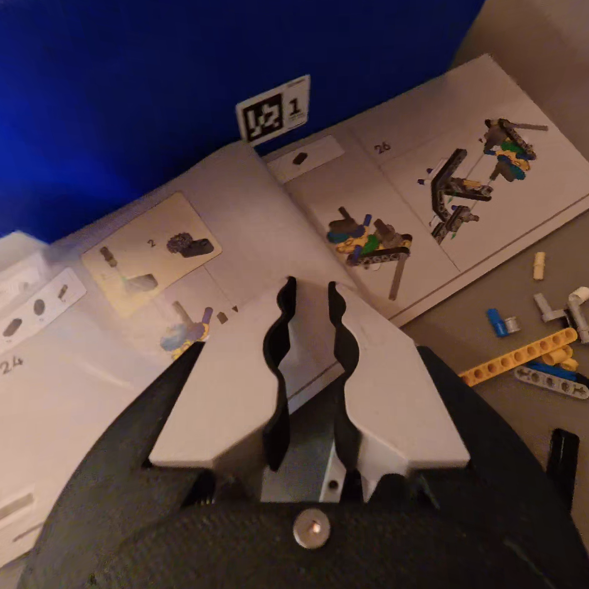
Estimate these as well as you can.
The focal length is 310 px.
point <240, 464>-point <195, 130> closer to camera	Point <240, 464>
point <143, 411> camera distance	0.075 m
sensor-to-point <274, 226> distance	0.159 m
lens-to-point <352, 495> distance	0.134 m
